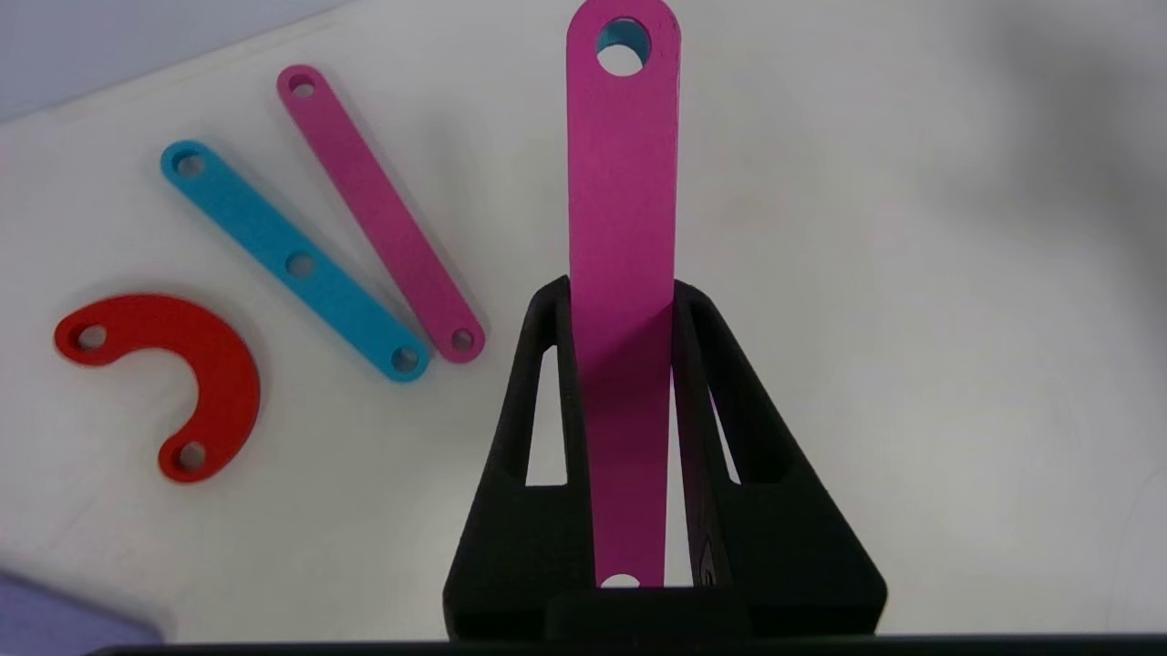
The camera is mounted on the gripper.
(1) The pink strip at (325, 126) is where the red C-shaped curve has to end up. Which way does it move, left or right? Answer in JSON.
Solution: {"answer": "right"}
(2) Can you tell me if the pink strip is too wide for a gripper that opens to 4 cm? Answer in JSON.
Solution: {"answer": false}
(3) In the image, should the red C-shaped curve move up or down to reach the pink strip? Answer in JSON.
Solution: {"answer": "up"}
